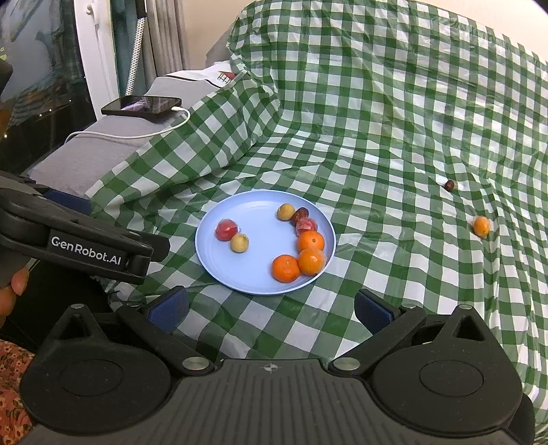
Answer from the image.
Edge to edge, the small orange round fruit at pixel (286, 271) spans 35mm.
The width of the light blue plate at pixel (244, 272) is 196mm.
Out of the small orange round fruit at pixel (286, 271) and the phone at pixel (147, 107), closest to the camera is the small orange round fruit.
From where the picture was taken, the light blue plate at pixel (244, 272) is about 340mm away.
